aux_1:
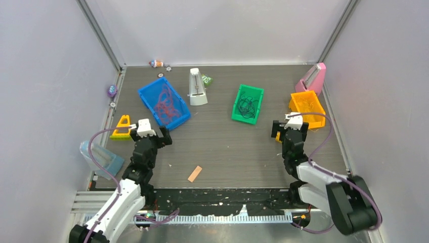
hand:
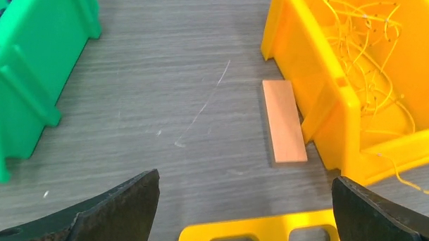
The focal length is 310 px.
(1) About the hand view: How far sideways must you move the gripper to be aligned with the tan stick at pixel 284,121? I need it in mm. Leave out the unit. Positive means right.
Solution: 30
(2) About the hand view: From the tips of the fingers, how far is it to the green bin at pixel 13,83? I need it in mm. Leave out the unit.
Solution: 143
